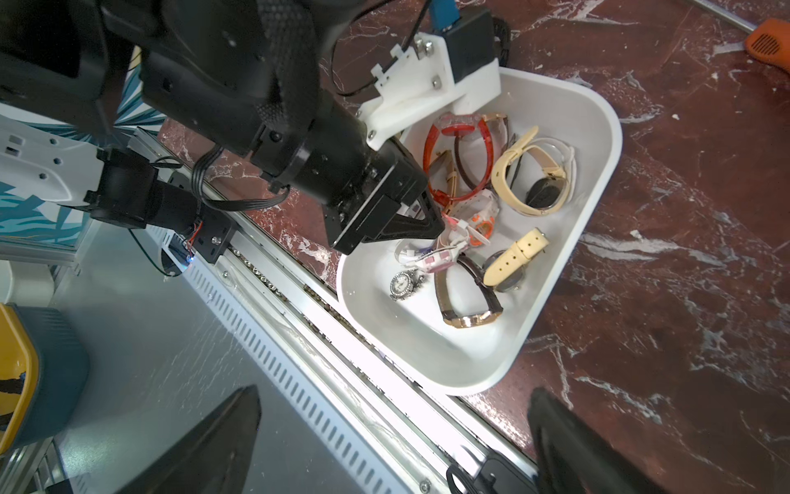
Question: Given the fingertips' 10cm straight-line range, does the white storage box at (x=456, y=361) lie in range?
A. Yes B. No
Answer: B. No

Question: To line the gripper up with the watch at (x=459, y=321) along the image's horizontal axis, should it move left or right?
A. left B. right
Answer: B. right

